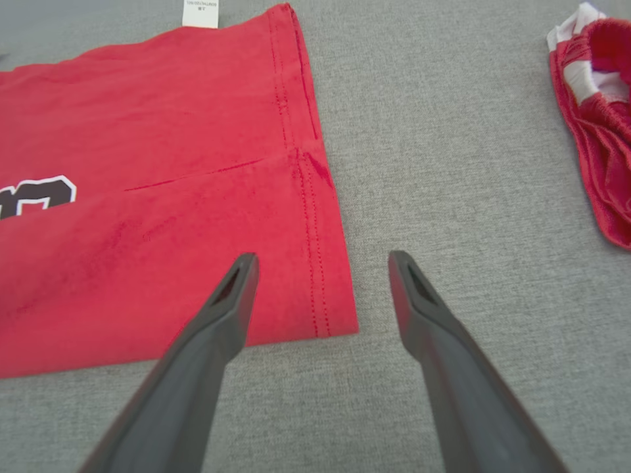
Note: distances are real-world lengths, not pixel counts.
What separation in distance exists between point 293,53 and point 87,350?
21.1cm

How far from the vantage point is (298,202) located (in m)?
0.17

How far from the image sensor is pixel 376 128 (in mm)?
191

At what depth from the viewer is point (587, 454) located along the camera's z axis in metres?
0.13

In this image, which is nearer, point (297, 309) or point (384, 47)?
point (297, 309)

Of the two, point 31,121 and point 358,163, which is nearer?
point 358,163

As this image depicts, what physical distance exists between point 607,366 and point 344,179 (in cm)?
14.6

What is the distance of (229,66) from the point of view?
0.735ft

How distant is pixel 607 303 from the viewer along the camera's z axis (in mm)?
146

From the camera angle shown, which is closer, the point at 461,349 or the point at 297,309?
the point at 461,349

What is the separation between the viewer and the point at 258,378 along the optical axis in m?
0.14

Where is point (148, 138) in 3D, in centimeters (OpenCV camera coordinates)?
(-10.4, -6.1, 19.8)

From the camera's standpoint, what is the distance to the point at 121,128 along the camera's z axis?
0.20 metres

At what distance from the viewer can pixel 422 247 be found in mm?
161

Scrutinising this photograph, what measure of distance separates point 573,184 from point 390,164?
0.10 m

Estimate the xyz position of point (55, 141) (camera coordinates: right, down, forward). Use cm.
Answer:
(-17.2, -6.3, 20.5)

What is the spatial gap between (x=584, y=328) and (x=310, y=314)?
12.2 centimetres

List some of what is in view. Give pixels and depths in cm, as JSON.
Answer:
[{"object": "stitched hem", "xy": [310, 217], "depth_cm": 16.1}]
